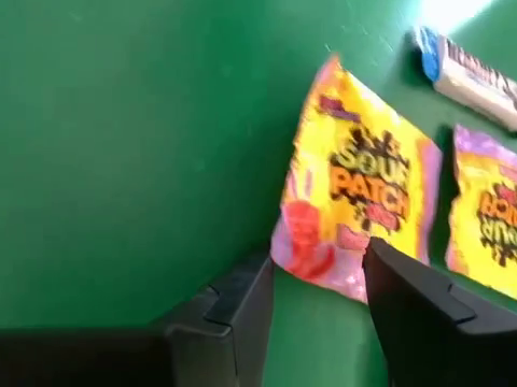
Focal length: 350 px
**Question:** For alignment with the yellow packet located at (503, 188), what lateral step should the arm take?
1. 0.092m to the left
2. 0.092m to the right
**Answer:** 2.

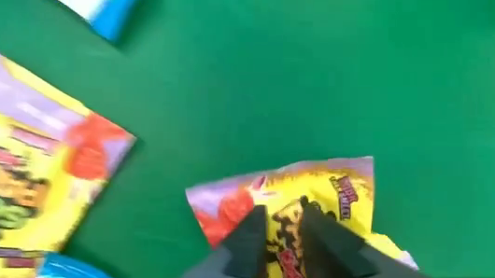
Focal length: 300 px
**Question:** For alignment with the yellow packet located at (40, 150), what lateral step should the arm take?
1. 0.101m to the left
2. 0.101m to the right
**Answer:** 1.

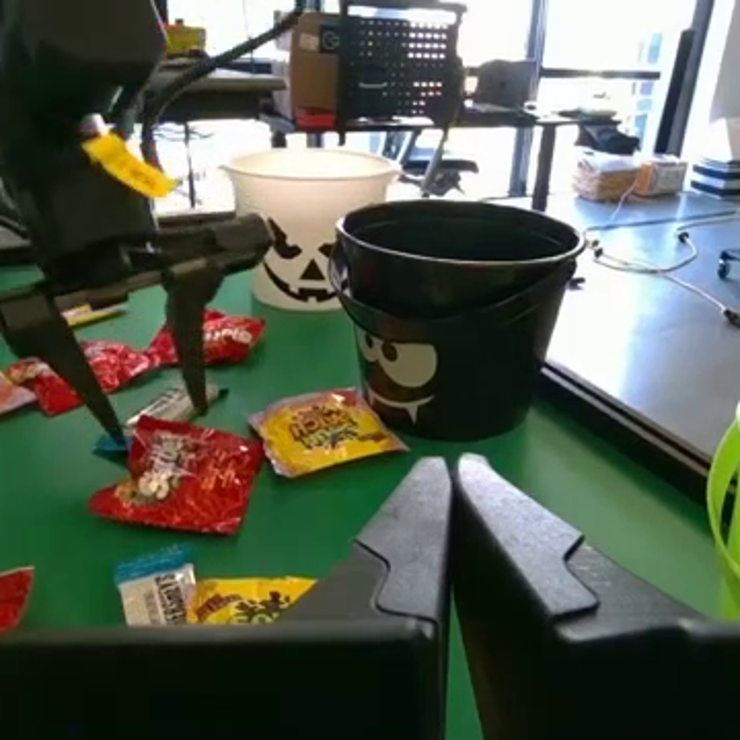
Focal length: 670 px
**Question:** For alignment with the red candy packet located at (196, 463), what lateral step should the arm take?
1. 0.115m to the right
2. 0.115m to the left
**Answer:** 2.

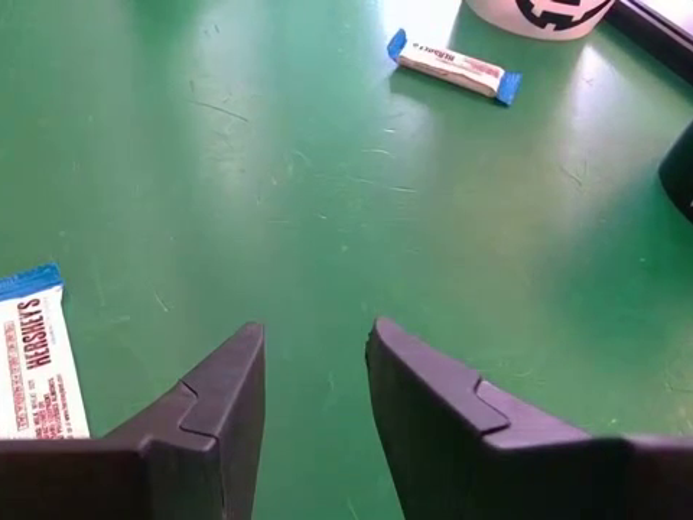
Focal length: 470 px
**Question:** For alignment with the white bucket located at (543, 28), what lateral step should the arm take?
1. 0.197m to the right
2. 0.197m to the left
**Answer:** 1.

